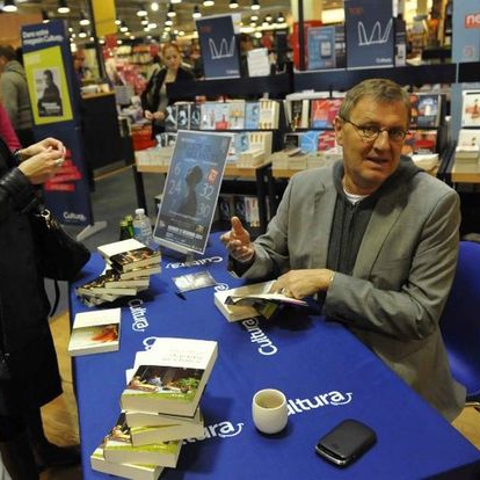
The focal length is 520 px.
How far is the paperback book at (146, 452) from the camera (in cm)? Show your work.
Endpoints: (108, 433), (176, 466)
True size ≈ 15.4 cm
Size in pixels = √((176 - 108)² + (466 - 433)²) = 76 px
Distance = focal length × true size / size in pixels = 520 × 15.4 / 76 = 105.4 cm
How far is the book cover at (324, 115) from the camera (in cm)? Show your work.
Endpoints: (310, 113), (338, 113)
True size ≈ 21.3 cm
Size in pixels = 338 - 310 = 28 px
Distance = focal length × true size / size in pixels = 520 × 21.3 / 28 = 395.6 cm
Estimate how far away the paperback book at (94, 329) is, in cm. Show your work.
Endpoints: (70, 332), (120, 332)
True size ≈ 15.1 cm
Size in pixels = 120 - 70 = 50 px
Distance = focal length × true size / size in pixels = 520 × 15.1 / 50 = 157.0 cm
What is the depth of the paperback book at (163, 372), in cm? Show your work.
Endpoints: (121, 410), (216, 342)
True size ≈ 25.3 cm
Size in pixels = √((216 - 121)² + (410 - 342)²) = 117 px
Distance = focal length × true size / size in pixels = 520 × 25.3 / 117 = 112.4 cm
